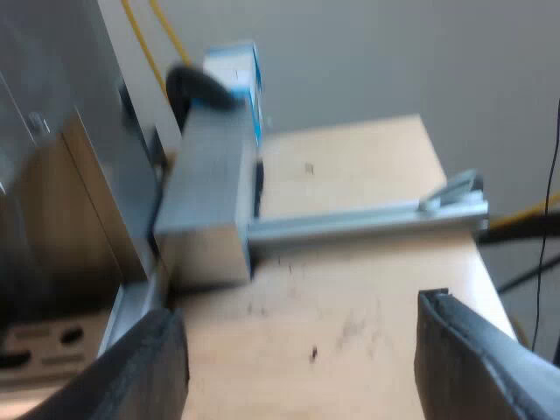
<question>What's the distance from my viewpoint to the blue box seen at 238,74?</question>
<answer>0.746 meters</answer>
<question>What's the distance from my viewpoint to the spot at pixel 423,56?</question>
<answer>1.205 meters</answer>
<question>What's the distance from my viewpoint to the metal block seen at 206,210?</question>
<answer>0.503 meters</answer>
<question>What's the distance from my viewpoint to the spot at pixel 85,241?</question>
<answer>0.452 meters</answer>
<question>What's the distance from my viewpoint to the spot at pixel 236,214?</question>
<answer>0.498 meters</answer>
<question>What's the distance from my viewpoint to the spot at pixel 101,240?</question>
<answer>0.453 meters</answer>
